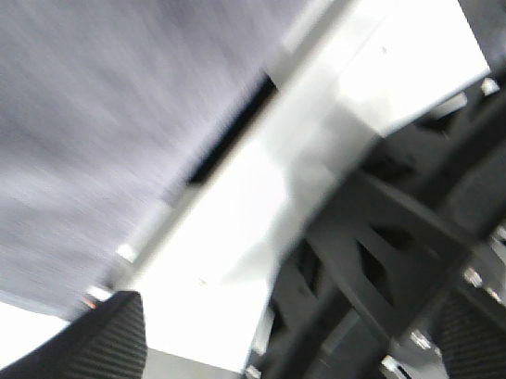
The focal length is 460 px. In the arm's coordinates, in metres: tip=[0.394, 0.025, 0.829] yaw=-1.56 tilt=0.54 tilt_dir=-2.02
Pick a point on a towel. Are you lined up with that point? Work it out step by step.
Towel: at (94, 139)
Going straight down, the gripper lands at: (175, 151)
Error right in the image ≈ -0.031 m
Error up in the image ≈ 0.013 m
Image right, in the arm's axes = (cos(yaw), sin(yaw)) = (cos(-1.56), sin(-1.56)) = (0.011, -1.000)
Image up, in the arm's axes = (-sin(yaw), cos(yaw)) = (1.000, 0.011)
Move = error right * image right + error up * image up = -0.031 * (0.011, -1.000) + 0.013 * (1.000, 0.011) = (0.013, 0.031) m
Goal = tip + move = (0.394, 0.025) + (0.013, 0.031) = (0.407, 0.056) m
Distance to move = sqrt(0.013^2 + 0.031^2) = 0.034 m
Lined up (within 0.02 m)? 0.034 >= 0.02, so no
